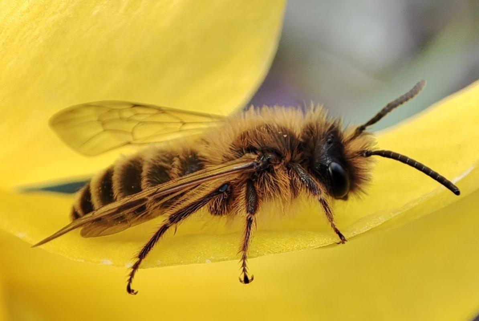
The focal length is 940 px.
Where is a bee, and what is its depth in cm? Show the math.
Position in the image: (217, 167)
Edge pixels: (79, 192), (453, 184)
Apparent span = sqrt((453 - 79)**2 + (192 - 184)**2) = 374 px
True span ~ 1.1 cm
Distance = focal length * true span / apparent span = 940 * 1.1 / 374 = 2.8 cm
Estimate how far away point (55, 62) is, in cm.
2.6
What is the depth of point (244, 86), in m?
0.03
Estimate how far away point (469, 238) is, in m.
0.03
